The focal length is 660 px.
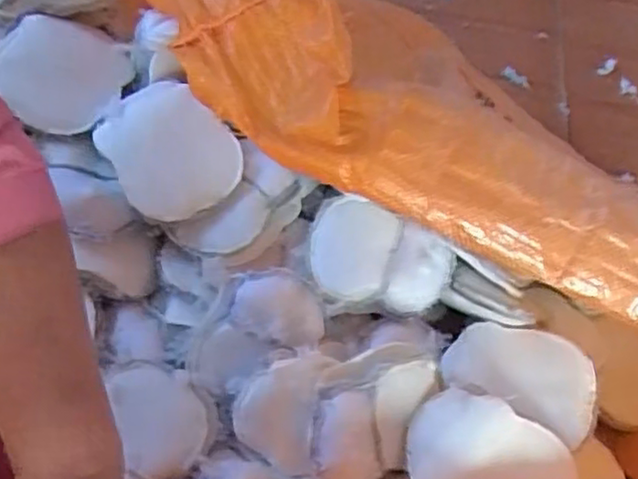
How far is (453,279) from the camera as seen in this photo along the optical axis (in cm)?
82.4

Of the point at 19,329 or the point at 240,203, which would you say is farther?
the point at 240,203

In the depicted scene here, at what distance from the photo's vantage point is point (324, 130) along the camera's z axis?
0.416 metres

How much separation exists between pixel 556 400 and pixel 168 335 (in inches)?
17.93

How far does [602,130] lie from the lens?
4.279 ft

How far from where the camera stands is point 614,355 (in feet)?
2.723

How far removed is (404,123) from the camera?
1.335 ft

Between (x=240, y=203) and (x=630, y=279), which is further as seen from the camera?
(x=240, y=203)

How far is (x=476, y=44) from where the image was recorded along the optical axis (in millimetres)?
1431

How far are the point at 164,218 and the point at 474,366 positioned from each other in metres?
0.411

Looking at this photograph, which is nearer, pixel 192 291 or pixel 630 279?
pixel 630 279

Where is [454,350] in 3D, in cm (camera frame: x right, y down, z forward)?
(16.8, 13.8, 81.9)

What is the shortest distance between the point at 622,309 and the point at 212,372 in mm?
480

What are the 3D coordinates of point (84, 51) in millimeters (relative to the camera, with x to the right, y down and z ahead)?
(-290, -232, 816)

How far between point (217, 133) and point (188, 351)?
264 millimetres

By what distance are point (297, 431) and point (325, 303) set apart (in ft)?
0.511

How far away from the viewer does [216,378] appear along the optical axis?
75.6 cm

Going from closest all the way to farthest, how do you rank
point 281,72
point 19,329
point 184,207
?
point 19,329 → point 281,72 → point 184,207

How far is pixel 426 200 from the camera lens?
0.398 m

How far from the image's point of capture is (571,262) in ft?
1.332

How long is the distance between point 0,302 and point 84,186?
45.9cm

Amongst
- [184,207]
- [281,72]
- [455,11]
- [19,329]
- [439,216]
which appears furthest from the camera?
[455,11]

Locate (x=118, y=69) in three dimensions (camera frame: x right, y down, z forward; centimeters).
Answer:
(-24.9, -21.2, 82.0)
